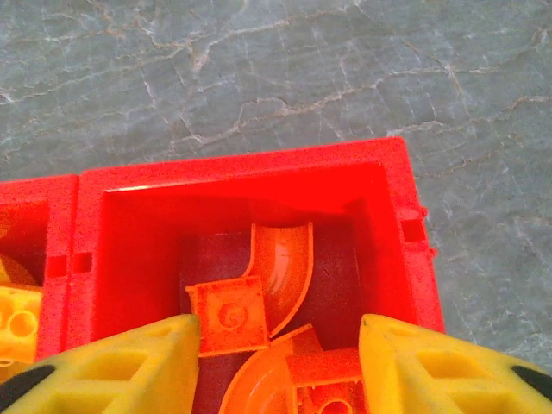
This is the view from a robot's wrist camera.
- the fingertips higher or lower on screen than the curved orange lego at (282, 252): lower
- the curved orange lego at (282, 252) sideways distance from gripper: right 0.1 centimeters
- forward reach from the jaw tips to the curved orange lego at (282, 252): 7.5 centimeters
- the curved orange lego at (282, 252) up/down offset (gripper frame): down 2.5 centimeters
